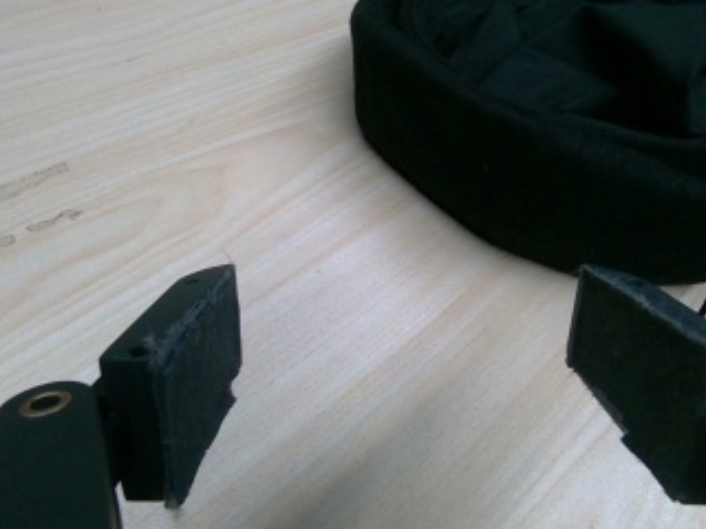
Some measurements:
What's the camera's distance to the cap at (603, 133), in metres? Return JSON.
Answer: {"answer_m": 0.16}
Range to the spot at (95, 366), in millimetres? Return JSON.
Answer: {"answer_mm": 152}
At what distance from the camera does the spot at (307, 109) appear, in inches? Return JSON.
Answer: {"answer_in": 10}
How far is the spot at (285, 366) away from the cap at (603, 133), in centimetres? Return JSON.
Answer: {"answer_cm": 14}
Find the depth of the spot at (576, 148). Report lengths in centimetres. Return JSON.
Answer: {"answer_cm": 16}
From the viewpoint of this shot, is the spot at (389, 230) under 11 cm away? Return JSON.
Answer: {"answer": false}
